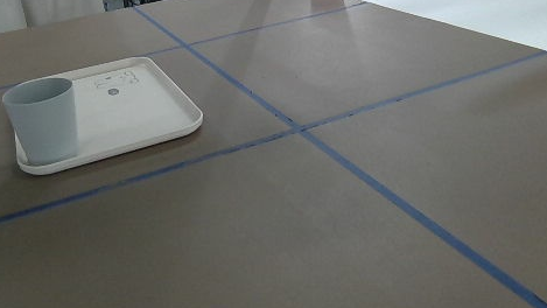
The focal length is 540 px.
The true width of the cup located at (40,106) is 66 millimeters.
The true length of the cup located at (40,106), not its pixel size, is 100 millimeters.
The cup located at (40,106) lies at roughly 567 millimeters from the camera.
